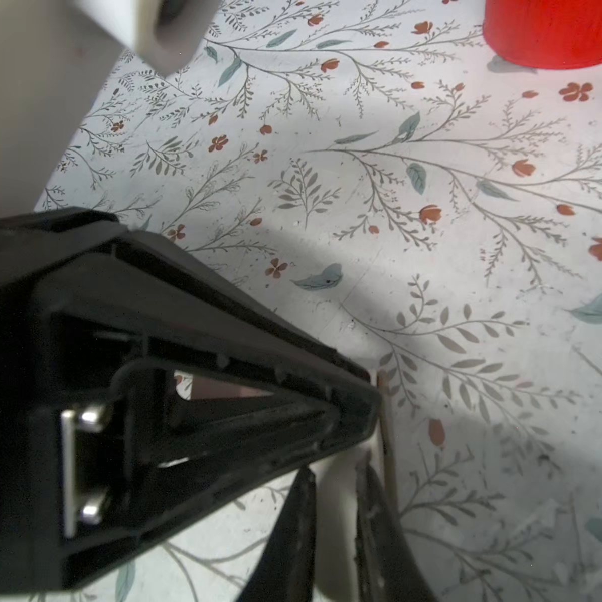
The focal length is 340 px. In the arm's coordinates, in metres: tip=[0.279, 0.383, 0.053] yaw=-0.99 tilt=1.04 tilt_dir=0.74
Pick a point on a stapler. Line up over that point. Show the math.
Stapler: at (335, 520)
Going straight down, the gripper lands at: (361, 493)
Error right in the picture ≈ -0.009 m
Error up in the picture ≈ -0.008 m
Picture right, in the arm's axes = (cos(yaw), sin(yaw)) = (cos(-0.99), sin(-0.99)) = (0.549, -0.836)
Picture up, in the arm's axes = (-sin(yaw), cos(yaw)) = (0.836, 0.549)
Move = error right × picture right + error up × picture up = -0.009 × (0.549, -0.836) + (-0.008) × (0.836, 0.549) = (-0.012, 0.003) m
Target = tip + move = (0.279, 0.383) + (-0.012, 0.003) = (0.267, 0.386) m
Distance to move = √((-0.012)² + 0.003²) = 0.012 m
Lined up to begin with (within 0.02 m)? 0.012 < 0.02, so yes
